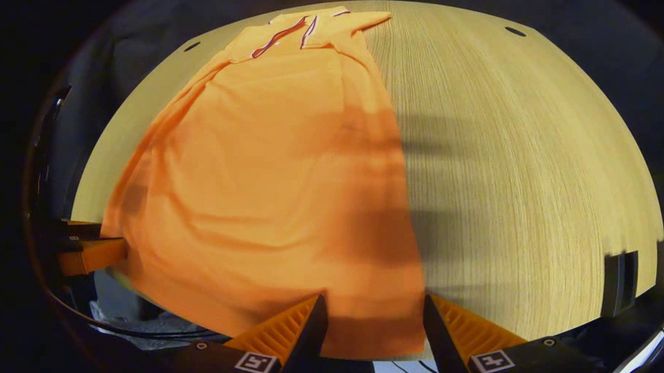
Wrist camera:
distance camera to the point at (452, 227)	143 millimeters
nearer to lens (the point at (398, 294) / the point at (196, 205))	the point at (398, 294)
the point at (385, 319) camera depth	125 millimeters
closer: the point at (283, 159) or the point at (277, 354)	the point at (277, 354)
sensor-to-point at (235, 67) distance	267 millimeters
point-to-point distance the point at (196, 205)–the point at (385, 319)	177 millimeters
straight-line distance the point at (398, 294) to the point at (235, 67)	346 millimeters
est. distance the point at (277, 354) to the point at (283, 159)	153 millimeters
